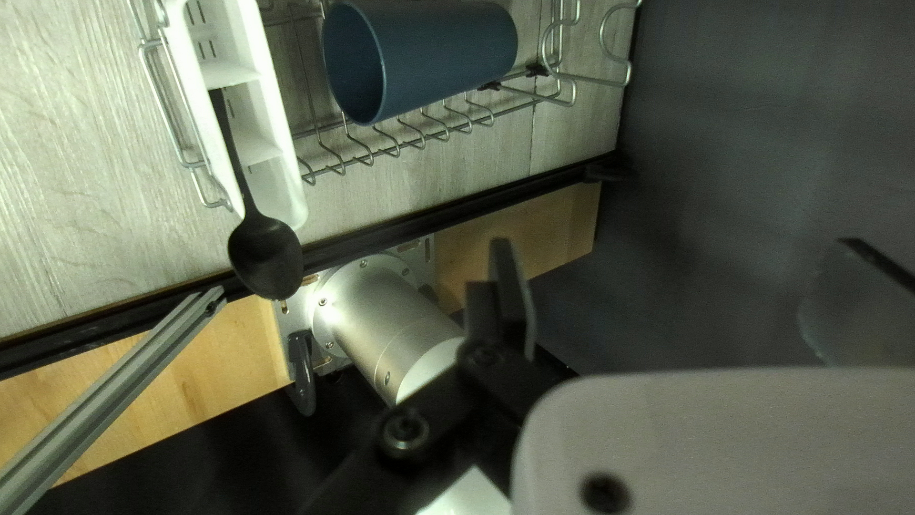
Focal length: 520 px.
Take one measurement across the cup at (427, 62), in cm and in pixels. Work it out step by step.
Physical size: about 15.8 cm
Opposite edges: (324, 62), (513, 62)
Size in the image = 513 - 324 = 189 px
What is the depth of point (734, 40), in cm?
58.3
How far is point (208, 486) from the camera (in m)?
0.74
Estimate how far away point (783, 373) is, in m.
0.08
